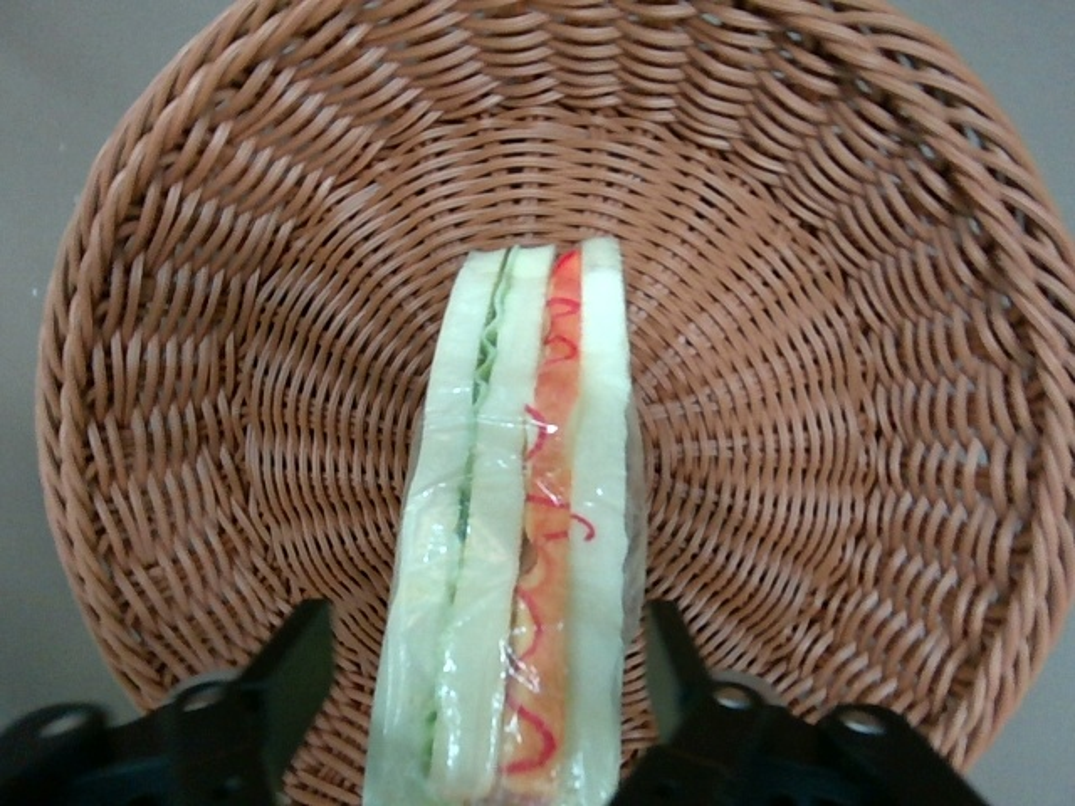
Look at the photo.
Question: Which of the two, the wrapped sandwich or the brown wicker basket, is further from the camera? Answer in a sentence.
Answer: Of the wrapped sandwich and the brown wicker basket, the more distant from the viewpoint is the brown wicker basket.

